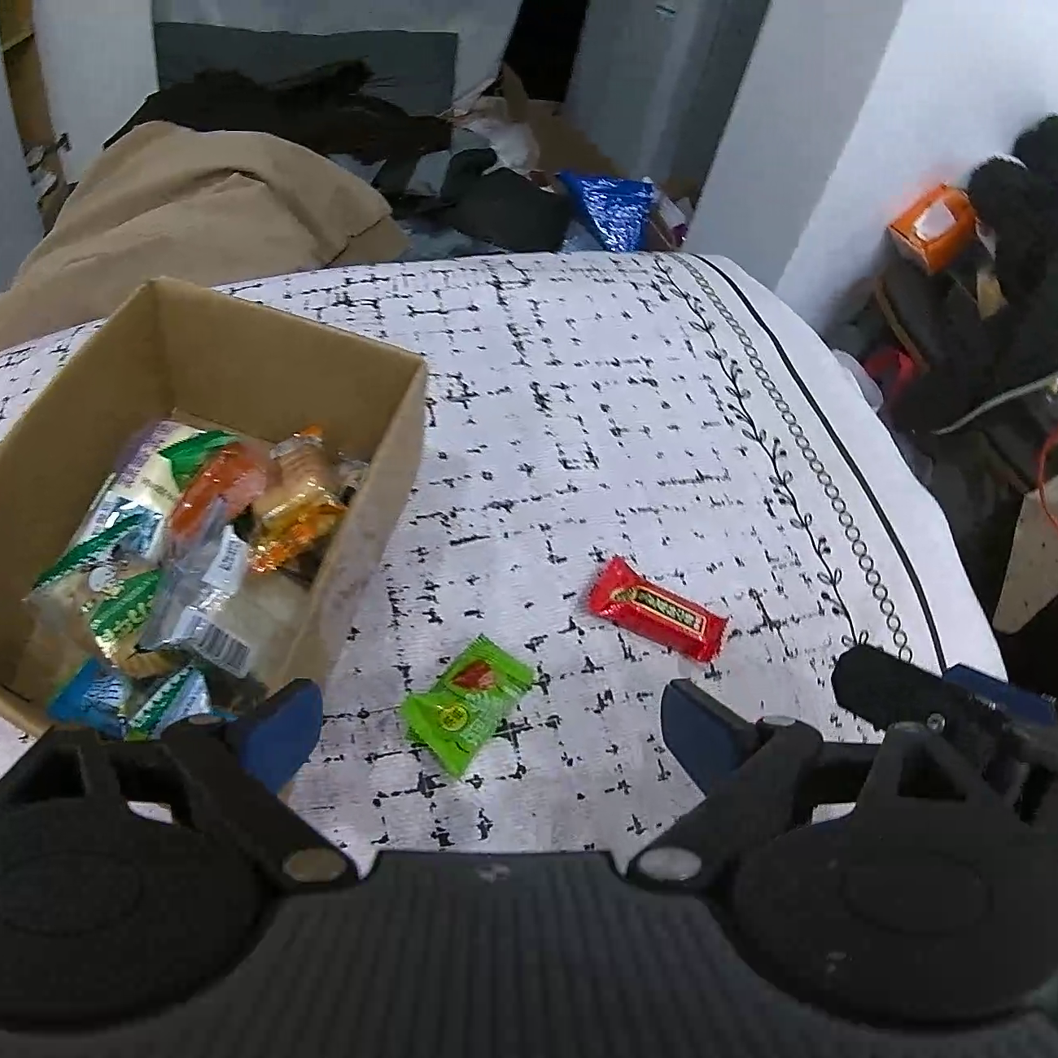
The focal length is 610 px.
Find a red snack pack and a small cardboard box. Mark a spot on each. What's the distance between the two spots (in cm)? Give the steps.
Red snack pack: at (659, 615), depth ≈ 28.0 cm
Small cardboard box: at (194, 354), depth ≈ 27.5 cm
Offset in the image plane ≈ 26.9 cm
Depth offset = 28.0 − 27.5 = 0.5 cm
Straight-line distance = √(offset in the image plane² + depth offset²) = √(26.9² + 0.5²) = 26.9 cm
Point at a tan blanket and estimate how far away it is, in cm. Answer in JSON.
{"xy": [203, 207], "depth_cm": 53.5}
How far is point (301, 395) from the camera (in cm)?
28.2
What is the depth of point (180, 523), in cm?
22.4
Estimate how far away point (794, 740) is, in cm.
8.4
